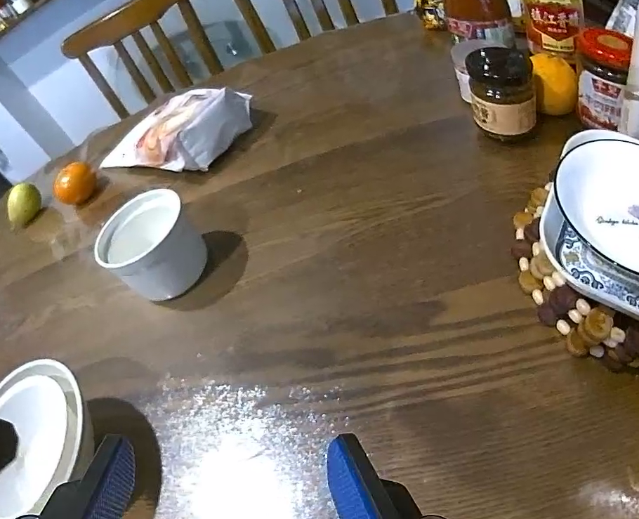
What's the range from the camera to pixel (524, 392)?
22 cm
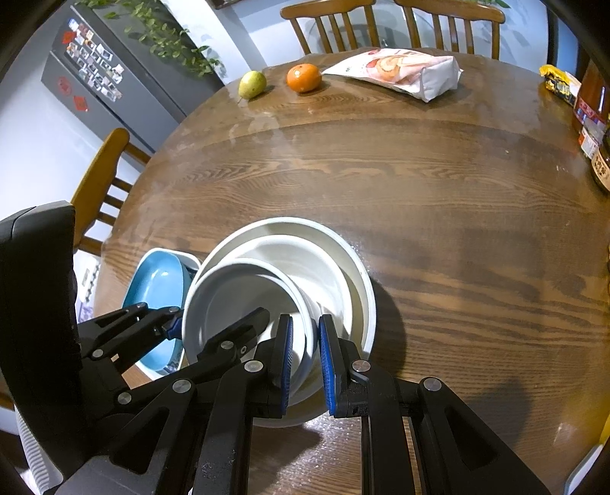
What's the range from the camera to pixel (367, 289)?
13 cm
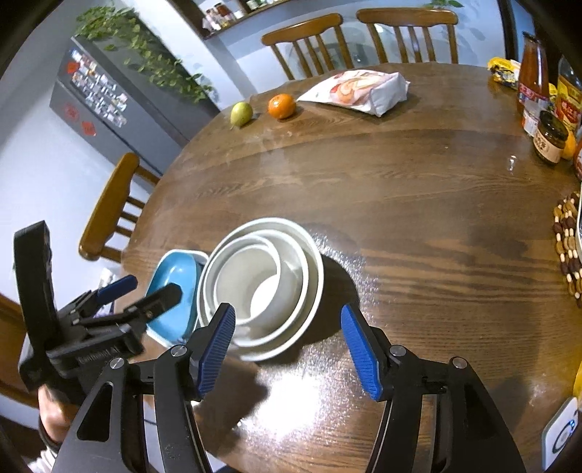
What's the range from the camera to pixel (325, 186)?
30 cm
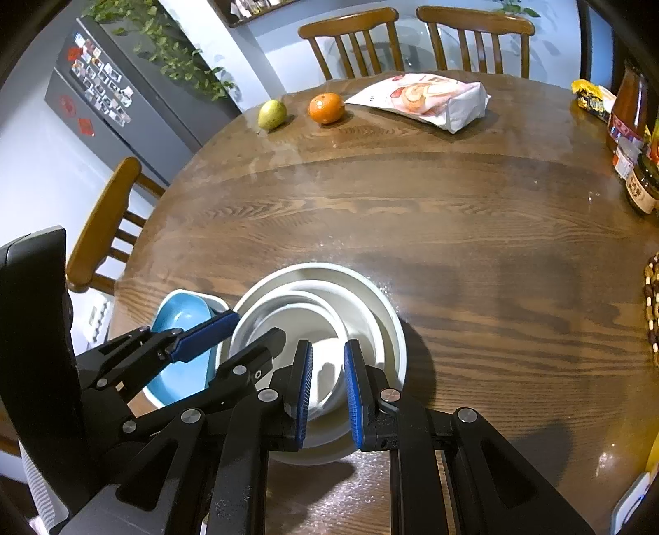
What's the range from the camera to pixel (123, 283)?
43 cm
